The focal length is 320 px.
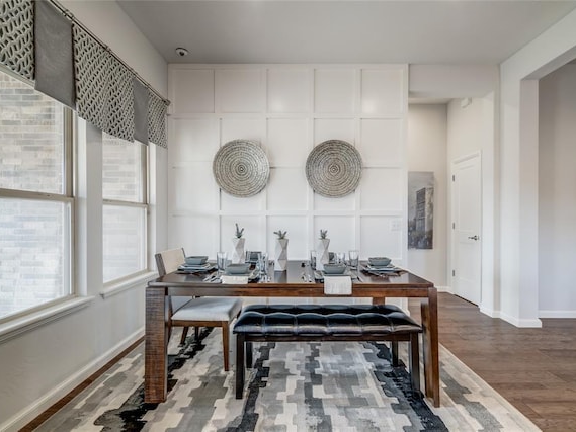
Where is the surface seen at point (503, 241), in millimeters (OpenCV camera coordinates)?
(2428, 285, 3564)

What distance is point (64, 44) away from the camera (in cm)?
196

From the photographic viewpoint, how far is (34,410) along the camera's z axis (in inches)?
72.3

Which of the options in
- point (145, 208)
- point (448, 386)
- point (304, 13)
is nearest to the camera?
point (448, 386)

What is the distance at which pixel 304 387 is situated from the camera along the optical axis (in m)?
2.10

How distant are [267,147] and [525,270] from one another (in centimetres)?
305

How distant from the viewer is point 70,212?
2.25 meters

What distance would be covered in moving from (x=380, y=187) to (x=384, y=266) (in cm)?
152

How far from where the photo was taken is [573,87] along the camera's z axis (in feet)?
11.7

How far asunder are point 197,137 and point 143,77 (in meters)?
0.80

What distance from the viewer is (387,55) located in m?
3.39

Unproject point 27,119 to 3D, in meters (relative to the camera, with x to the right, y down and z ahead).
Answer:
(-1.51, -0.56, 1.93)

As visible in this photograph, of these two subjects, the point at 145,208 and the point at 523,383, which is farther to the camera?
the point at 145,208

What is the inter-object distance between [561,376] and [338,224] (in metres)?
2.22

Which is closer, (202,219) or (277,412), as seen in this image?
(277,412)

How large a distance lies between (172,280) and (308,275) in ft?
2.79

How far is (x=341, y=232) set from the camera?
11.9 feet

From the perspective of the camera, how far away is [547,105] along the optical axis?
3.59m

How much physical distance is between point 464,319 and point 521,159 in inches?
72.3

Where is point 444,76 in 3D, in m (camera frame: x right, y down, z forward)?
(1.79, -1.59, 3.62)

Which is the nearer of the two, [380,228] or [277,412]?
[277,412]

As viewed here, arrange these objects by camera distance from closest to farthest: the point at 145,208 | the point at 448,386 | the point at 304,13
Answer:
the point at 448,386 → the point at 304,13 → the point at 145,208

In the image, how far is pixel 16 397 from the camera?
1.74m
